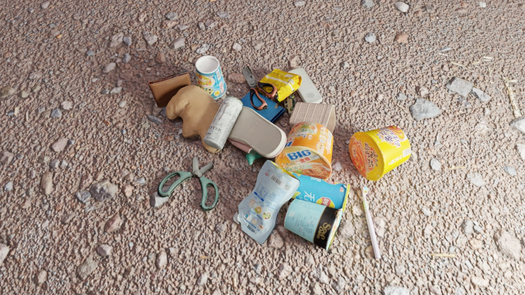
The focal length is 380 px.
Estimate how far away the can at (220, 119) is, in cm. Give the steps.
Opposite edges: (235, 97), (210, 146)
Real size ≈ 15.3 cm
Size in the image = √((235 − 210)² + (146 − 97)²) = 55 px
Depth = focal length × real size / size in the image = 380 × 15.3 / 55 = 105.7 cm
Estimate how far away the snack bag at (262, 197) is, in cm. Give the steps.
Opposite edges: (284, 170), (245, 233)
Real size ≈ 18.5 cm
Size in the image = √((284 − 245)² + (233 − 170)²) = 74 px
Depth = focal length × real size / size in the image = 380 × 18.5 / 74 = 95.0 cm
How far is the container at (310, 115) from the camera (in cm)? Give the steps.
Opposite edges: (290, 115), (335, 121)
Real size ≈ 13.0 cm
Size in the image = √((335 − 290)² + (121 − 115)²) = 45 px
Depth = focal length × real size / size in the image = 380 × 13.0 / 45 = 109.8 cm
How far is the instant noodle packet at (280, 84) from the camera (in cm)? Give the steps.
Opposite edges: (267, 97), (297, 74)
Real size ≈ 11.5 cm
Size in the image = √((297 − 267)² + (97 − 74)²) = 38 px
Depth = focal length × real size / size in the image = 380 × 11.5 / 38 = 115.0 cm
